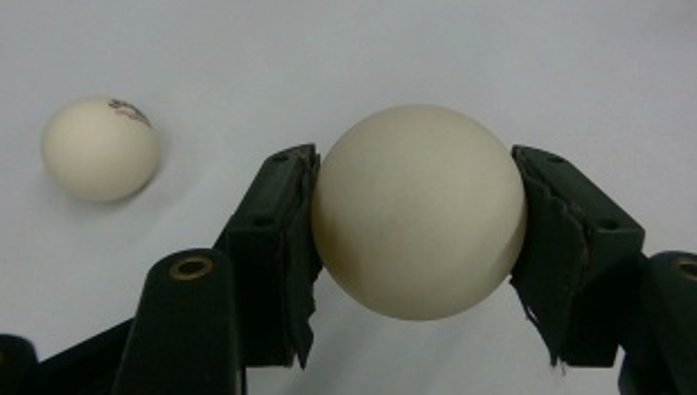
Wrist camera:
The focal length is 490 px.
What distance is the spot at pixel (127,208) from the camera at, in mm?
Answer: That's 198 mm.
Camera-wise, the spot at pixel (625,294) or the spot at pixel (258,380), which is closer?
Answer: The spot at pixel (625,294) is closer to the camera.
So how far away from us is the spot at pixel (585,145) in this picture, in mm?
Answer: About 202 mm from the camera.
Between the spot at pixel (66,147) and the spot at pixel (107,16), which is nearer the lens?
Answer: It looks like the spot at pixel (66,147) is nearer.
how far away is the spot at pixel (684,116) from the camera in this shot
Report lengths in mm.
Answer: Roughly 206 mm from the viewpoint.
